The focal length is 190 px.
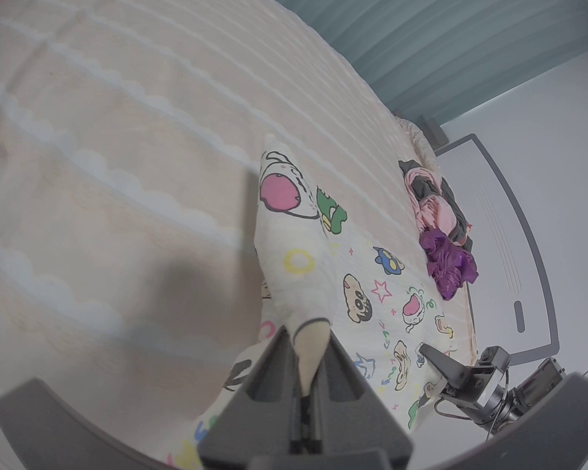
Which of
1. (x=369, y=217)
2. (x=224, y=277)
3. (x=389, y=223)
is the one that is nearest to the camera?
(x=224, y=277)

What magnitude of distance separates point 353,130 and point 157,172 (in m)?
0.404

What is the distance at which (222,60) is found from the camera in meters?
0.189

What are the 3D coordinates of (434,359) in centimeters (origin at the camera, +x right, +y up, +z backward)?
(16.4, -15.1, -17.5)

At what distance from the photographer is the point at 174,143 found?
128 mm

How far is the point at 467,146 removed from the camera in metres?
1.032

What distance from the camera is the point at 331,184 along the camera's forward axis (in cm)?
24.8

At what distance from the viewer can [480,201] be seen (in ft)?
2.893

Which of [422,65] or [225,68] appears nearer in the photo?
[225,68]

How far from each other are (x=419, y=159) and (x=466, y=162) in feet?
1.723

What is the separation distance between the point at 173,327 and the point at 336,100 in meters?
0.505

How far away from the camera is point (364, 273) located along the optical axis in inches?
7.41

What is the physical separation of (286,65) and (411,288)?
43.4 centimetres

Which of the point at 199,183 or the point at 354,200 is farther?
the point at 354,200

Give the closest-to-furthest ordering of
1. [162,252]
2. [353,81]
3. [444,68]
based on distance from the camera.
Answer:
[162,252] < [353,81] < [444,68]

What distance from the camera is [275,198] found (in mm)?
101

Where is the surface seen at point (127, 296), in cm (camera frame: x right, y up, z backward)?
(-9.0, -3.4, -8.5)

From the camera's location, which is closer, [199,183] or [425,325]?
[199,183]

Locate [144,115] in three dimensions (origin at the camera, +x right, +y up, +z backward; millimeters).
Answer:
(-119, 92, -114)

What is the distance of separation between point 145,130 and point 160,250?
0.092 metres

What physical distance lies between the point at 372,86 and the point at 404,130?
0.437 meters

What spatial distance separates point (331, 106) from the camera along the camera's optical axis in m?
0.353

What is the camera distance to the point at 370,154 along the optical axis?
400 millimetres
